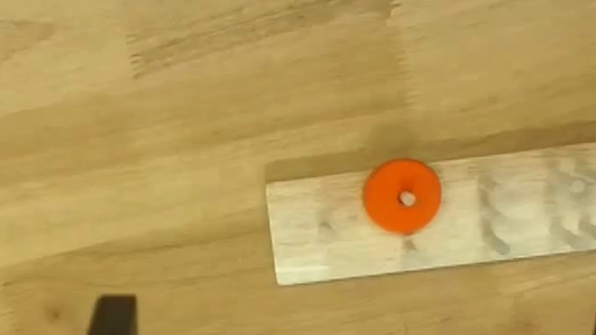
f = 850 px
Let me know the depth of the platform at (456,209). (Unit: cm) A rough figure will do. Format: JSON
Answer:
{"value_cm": 43}
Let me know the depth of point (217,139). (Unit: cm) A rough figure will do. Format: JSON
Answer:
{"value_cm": 44}
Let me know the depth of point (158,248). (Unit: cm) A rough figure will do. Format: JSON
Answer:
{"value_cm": 44}
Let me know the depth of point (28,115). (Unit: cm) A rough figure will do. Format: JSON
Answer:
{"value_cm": 43}
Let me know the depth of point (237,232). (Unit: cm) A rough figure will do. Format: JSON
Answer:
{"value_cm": 44}
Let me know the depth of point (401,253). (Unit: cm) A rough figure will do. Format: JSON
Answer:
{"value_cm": 43}
